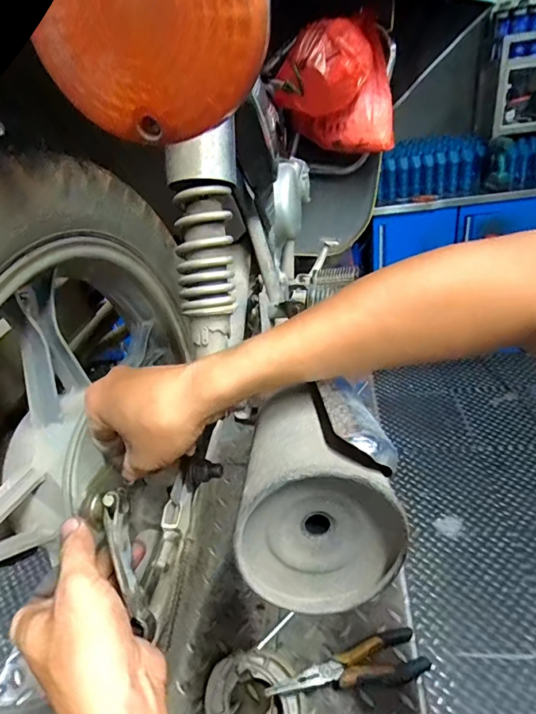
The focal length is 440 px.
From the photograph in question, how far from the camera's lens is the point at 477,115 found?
1854 millimetres

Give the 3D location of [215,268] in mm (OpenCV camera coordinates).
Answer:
(-47, -78, 391)

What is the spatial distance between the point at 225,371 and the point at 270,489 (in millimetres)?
88

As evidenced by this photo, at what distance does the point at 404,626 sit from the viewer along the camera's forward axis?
0.583 meters

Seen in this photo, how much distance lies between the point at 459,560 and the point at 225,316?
1.694m

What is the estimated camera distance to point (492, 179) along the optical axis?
6.879ft

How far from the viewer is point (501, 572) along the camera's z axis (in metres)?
1.615

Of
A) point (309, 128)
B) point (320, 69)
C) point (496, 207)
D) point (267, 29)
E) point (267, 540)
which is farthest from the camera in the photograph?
point (496, 207)

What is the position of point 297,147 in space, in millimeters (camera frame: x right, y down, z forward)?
(67, -473, 995)

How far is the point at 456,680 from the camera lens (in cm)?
137.1

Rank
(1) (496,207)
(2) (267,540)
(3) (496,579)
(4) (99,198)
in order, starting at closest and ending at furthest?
(2) (267,540)
(4) (99,198)
(3) (496,579)
(1) (496,207)

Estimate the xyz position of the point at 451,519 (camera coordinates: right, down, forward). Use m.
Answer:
(0.740, 0.657, 1.776)

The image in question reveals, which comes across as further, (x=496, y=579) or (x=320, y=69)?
(x=496, y=579)

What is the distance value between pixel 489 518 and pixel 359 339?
190.3cm

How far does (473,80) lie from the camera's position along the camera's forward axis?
1756 millimetres

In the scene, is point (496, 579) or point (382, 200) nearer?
point (496, 579)

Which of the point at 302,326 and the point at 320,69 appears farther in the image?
the point at 320,69

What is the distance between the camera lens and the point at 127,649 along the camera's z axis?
26.8 centimetres

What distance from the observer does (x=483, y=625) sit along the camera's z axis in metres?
1.488

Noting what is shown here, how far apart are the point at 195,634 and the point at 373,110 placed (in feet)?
3.163

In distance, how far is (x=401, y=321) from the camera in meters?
0.295

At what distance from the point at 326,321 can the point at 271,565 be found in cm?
16.5

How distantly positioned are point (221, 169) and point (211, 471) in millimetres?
263
